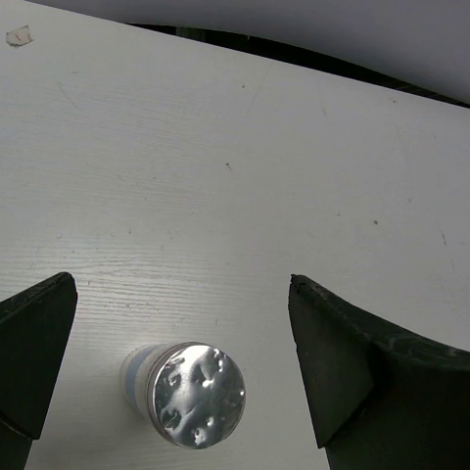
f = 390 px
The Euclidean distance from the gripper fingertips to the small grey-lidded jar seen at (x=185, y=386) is 9.3 cm.
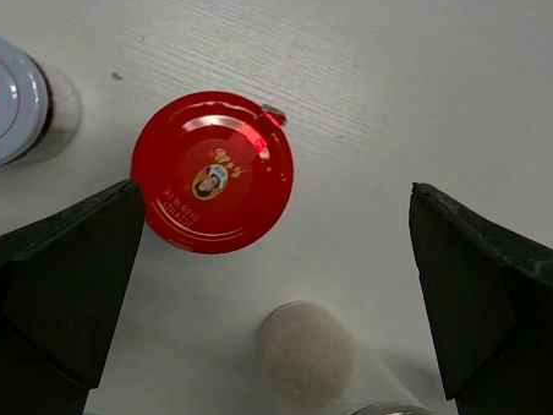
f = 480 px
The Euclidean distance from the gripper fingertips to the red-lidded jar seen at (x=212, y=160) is 4.8 cm.
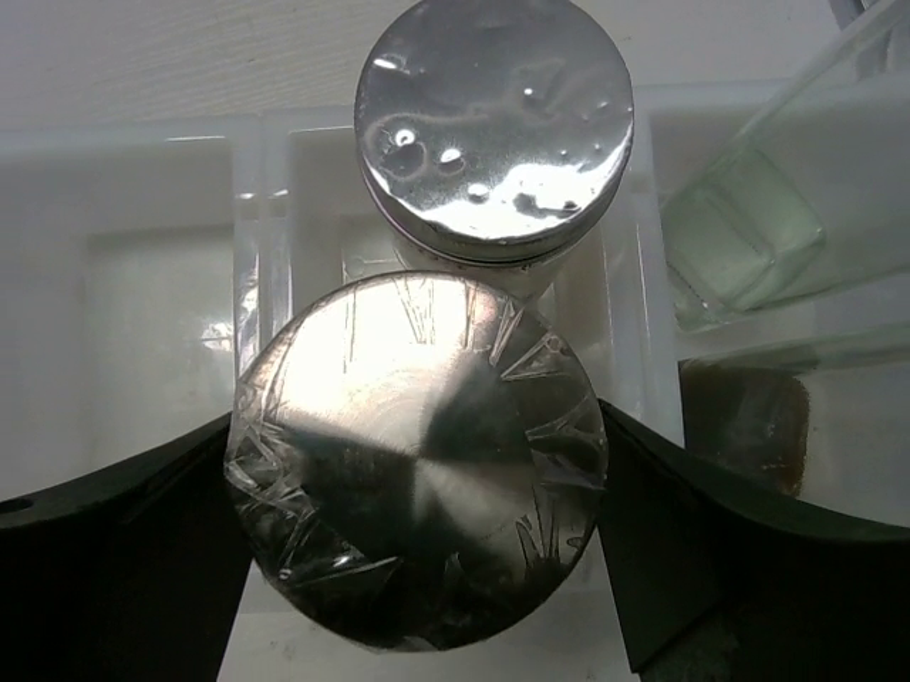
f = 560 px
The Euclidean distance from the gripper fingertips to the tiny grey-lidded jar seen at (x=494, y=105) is 7.7 cm.
